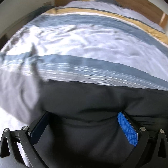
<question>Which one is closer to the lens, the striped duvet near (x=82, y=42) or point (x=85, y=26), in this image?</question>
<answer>the striped duvet near (x=82, y=42)</answer>
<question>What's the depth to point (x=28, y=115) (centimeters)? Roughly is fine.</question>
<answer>17 centimeters</answer>
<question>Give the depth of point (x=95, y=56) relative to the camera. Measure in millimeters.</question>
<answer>270 millimeters</answer>
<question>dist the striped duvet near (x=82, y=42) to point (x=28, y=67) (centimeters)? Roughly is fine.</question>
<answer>24 centimeters</answer>
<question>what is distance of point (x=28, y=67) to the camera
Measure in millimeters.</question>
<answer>239 millimeters</answer>
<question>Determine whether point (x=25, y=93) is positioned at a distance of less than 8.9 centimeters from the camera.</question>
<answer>no</answer>
